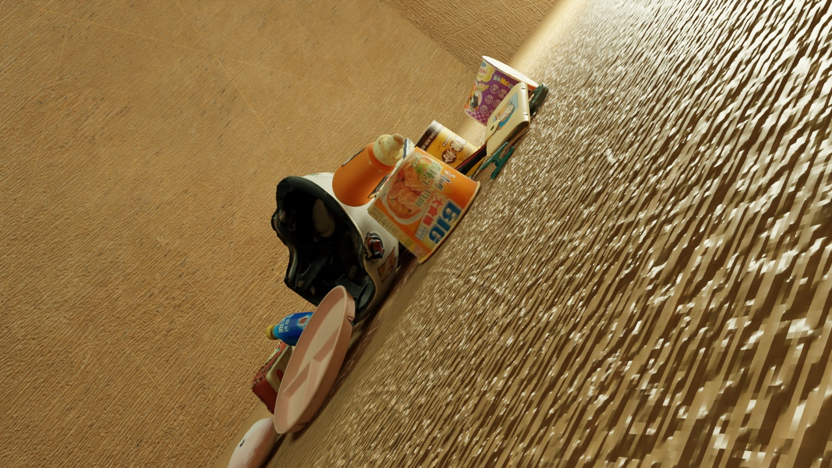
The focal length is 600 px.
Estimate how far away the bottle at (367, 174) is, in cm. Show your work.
Endpoints: (338, 200), (402, 136)
Real size ~ 12.7 cm
Size in pixels = sqrt((402 - 338)**2 + (200 - 136)**2) = 91 px
Distance = focal length * real size / size in pixels = 600 * 12.7 / 91 = 83.7 cm
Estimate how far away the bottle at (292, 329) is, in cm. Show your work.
Endpoints: (267, 336), (313, 313)
Real size ~ 9.9 cm
Size in pixels = sqrt((313 - 267)**2 + (336 - 313)**2) = 51 px
Distance = focal length * real size / size in pixels = 600 * 9.9 / 51 = 116.5 cm
